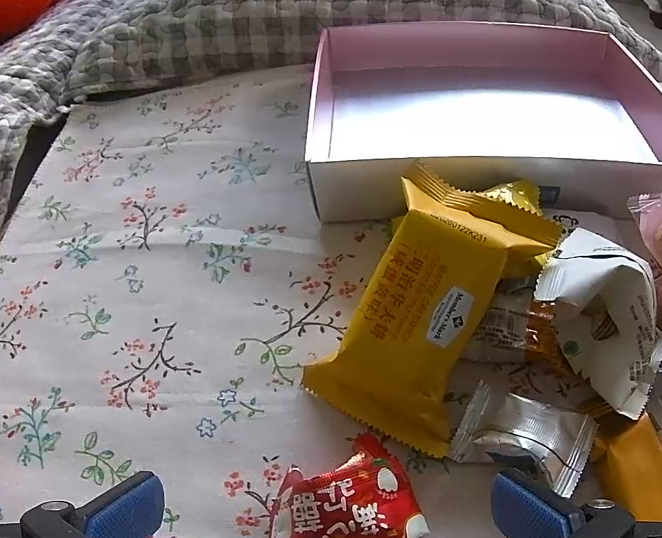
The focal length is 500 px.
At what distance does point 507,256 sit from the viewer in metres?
0.20

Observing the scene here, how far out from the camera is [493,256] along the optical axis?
0.19 meters

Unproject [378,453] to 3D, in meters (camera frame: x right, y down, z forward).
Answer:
(0.019, 0.075, 0.195)

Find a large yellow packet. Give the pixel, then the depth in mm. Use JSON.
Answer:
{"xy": [408, 326], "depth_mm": 198}

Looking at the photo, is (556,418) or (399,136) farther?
(399,136)

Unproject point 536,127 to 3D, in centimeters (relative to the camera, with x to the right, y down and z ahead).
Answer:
(15.1, -11.0, 34.6)

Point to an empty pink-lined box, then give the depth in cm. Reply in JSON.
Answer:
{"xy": [495, 110], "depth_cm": 36.2}

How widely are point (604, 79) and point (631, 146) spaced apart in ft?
0.32

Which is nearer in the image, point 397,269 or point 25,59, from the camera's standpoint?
point 397,269

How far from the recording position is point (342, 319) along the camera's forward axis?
25.7 cm

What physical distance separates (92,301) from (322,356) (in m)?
0.15

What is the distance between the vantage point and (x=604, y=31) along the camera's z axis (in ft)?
1.28

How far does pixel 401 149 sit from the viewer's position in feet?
1.11

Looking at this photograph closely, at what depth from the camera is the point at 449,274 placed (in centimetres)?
19.6

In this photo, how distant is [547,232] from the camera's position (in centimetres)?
20.4

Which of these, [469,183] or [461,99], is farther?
[461,99]

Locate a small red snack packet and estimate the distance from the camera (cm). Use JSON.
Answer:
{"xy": [345, 518], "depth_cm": 16.2}

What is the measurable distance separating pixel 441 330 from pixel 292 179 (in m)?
0.18

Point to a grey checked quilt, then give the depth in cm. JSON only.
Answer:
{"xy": [206, 15], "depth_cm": 42.2}

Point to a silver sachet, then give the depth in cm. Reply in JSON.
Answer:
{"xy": [527, 441], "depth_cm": 18.1}

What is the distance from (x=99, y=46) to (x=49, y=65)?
74 mm

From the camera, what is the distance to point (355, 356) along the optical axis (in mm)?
206
